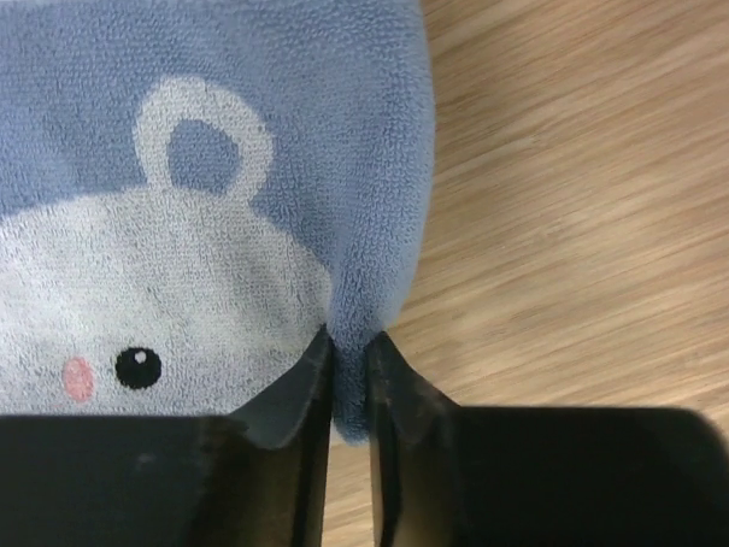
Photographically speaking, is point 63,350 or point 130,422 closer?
point 130,422

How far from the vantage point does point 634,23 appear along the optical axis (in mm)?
123

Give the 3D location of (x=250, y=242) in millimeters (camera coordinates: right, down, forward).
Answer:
(-34, -9, 139)

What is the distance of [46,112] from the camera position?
12.9 cm

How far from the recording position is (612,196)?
136 millimetres

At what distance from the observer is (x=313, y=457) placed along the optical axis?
0.246 ft

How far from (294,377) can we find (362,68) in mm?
80

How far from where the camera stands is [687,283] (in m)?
0.14

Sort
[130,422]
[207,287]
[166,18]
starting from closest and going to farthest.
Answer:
[130,422] < [166,18] < [207,287]

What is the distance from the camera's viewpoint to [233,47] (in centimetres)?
12.4

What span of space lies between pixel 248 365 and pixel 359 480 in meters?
0.06

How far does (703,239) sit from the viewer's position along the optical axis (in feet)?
0.45

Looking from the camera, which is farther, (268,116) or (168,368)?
(168,368)

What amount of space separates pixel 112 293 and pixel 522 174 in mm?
127

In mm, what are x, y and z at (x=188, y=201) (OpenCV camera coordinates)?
(-50, -20, 136)

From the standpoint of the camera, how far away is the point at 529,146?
0.13 m

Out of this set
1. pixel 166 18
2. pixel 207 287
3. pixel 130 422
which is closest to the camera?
pixel 130 422

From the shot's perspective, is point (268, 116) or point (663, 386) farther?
point (663, 386)

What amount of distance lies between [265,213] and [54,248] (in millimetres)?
64

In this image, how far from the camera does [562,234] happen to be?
140 mm

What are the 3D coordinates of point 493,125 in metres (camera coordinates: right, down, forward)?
(0.036, -0.041, 0.133)

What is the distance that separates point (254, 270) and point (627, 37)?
0.12 m

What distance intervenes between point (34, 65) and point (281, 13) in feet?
0.22
